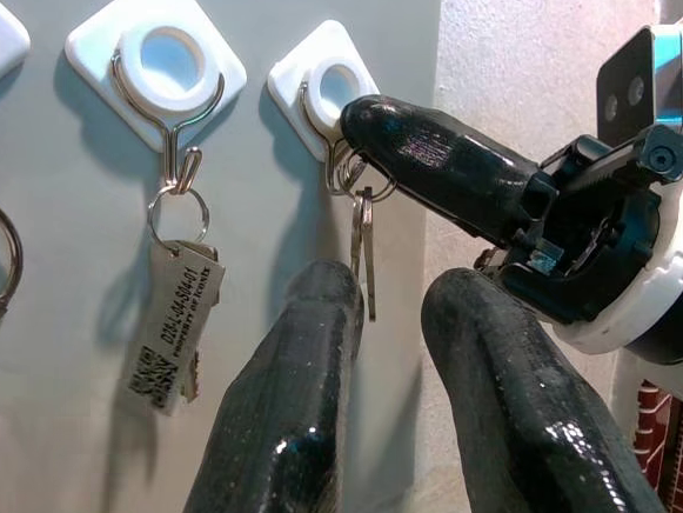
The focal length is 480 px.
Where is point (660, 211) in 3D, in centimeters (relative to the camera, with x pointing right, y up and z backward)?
(9.8, 1.4, -14.3)

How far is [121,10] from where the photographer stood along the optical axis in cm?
13.0

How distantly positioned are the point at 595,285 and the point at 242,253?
0.381 feet

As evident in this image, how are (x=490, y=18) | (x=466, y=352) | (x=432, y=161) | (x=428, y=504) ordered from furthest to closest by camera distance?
(x=428, y=504) → (x=490, y=18) → (x=432, y=161) → (x=466, y=352)

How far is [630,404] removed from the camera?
0.425 meters

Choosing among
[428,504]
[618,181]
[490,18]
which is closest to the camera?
[618,181]

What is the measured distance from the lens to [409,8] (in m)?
0.196

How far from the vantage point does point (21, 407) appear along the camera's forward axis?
0.136m

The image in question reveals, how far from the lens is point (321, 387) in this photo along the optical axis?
0.063 meters

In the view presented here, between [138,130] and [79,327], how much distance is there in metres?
0.059

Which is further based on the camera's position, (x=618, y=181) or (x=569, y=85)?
(x=569, y=85)

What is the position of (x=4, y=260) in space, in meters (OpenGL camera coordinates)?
(-0.087, -0.001, -0.127)

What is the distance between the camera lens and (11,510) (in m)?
0.140

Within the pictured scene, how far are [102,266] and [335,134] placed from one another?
0.091 meters

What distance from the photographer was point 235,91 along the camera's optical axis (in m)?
0.153

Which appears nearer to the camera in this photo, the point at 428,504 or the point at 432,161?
the point at 432,161

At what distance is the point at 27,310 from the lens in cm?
13.2

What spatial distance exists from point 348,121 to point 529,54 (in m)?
0.152

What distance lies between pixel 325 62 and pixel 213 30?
1.57 inches

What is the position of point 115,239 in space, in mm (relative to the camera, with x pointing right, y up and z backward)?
(-66, 5, -142)

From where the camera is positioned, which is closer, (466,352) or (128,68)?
(466,352)

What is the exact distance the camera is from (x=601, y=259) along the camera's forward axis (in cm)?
14.4
